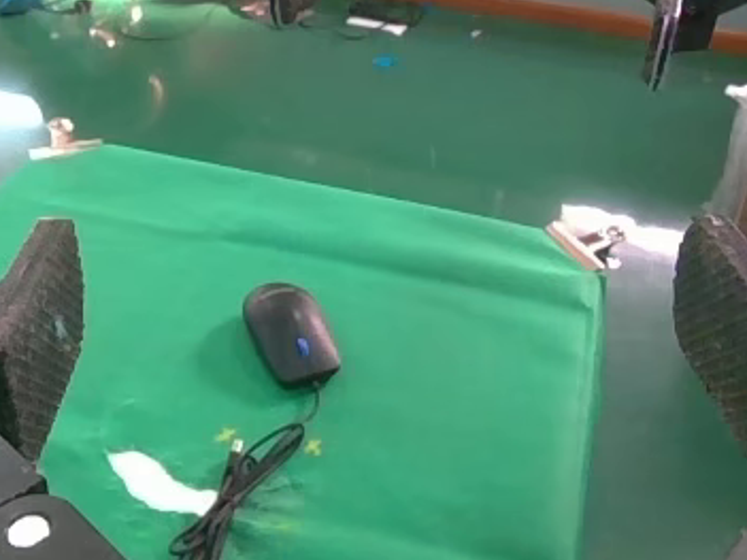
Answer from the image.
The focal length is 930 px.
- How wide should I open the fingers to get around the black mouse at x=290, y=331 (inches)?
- ~2.4 inches
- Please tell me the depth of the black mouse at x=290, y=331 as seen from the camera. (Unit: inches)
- ~28.2 inches
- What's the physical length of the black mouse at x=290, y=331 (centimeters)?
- ~9.1 centimeters
